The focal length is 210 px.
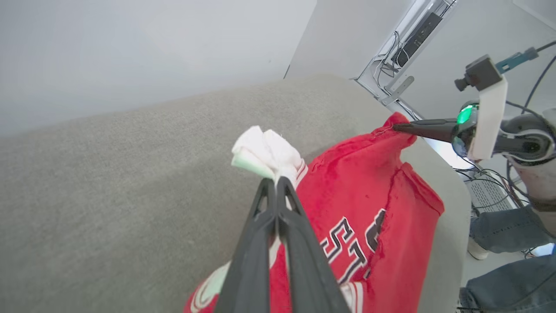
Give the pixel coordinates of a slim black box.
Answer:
[417, 37]

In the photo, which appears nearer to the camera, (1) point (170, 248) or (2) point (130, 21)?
(1) point (170, 248)

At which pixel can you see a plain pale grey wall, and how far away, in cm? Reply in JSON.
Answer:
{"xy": [130, 52], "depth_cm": 33.5}

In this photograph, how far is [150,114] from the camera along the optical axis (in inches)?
11.38

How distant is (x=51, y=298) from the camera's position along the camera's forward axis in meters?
0.147

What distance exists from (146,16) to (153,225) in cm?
30.1

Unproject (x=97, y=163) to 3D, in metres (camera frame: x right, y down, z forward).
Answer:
(-0.194, 0.015, 0.227)

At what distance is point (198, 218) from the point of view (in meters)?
0.221

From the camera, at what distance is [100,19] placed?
0.281 metres

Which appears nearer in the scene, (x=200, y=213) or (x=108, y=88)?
(x=200, y=213)

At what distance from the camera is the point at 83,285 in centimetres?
15.8

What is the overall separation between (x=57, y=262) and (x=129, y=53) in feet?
1.002

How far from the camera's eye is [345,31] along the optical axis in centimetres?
64.3

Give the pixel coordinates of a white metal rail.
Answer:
[403, 82]

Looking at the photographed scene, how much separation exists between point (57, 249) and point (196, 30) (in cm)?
35.9

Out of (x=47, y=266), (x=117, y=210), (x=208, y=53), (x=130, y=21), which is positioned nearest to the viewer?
(x=47, y=266)

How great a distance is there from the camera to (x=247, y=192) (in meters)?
0.258

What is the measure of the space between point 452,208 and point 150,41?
2.058ft

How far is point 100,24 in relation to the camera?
28.4 centimetres

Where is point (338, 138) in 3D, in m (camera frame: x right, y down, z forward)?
(0.115, -0.021, 0.401)
